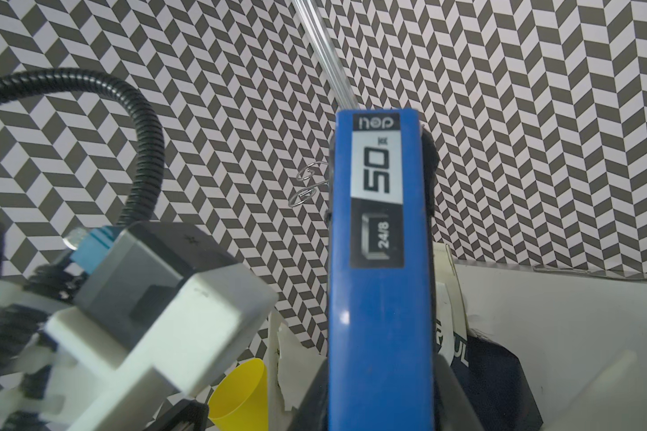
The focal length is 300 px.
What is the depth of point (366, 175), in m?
0.08
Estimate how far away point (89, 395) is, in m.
0.09
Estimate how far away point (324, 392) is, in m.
0.07
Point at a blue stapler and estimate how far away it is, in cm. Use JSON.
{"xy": [378, 292], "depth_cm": 6.9}
